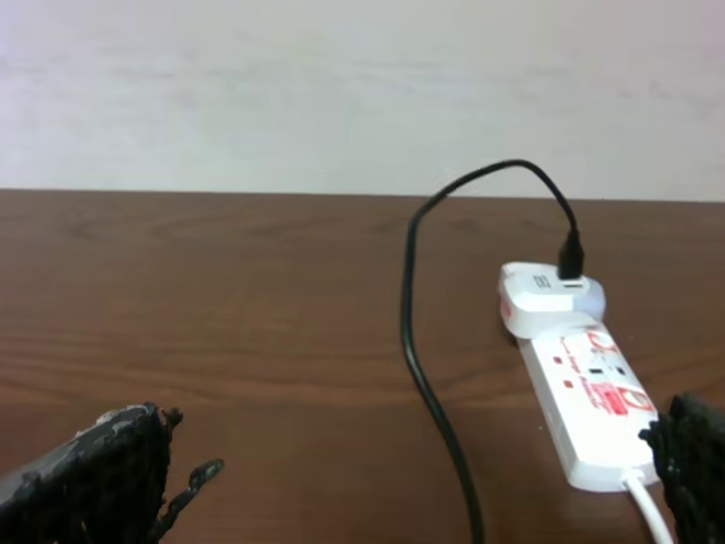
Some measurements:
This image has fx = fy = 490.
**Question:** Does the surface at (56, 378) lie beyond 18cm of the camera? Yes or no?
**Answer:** yes

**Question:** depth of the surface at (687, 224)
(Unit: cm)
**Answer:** 53.0cm

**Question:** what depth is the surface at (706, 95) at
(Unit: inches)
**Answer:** 20.9in

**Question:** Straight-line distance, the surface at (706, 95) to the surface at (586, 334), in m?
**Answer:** 0.396m

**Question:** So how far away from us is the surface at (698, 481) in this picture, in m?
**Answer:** 0.077m

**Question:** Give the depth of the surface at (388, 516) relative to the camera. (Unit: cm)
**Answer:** 25.8cm

